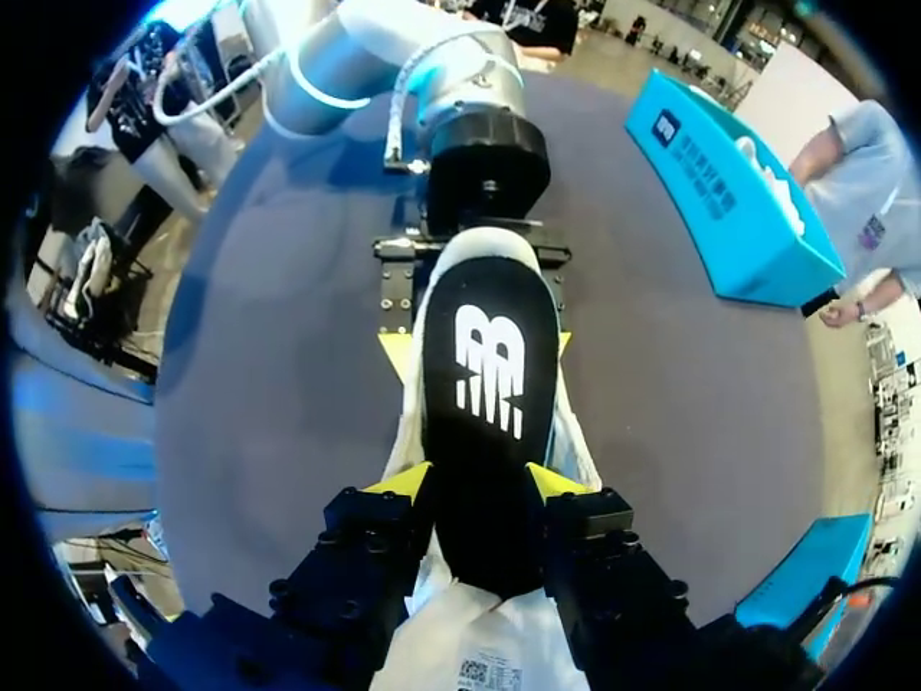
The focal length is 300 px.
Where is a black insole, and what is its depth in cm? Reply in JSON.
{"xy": [491, 346], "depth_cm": 12.5}
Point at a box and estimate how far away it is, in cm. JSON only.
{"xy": [724, 219], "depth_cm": 24.3}
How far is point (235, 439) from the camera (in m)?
0.181
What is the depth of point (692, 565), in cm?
18.8
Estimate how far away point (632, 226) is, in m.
0.293
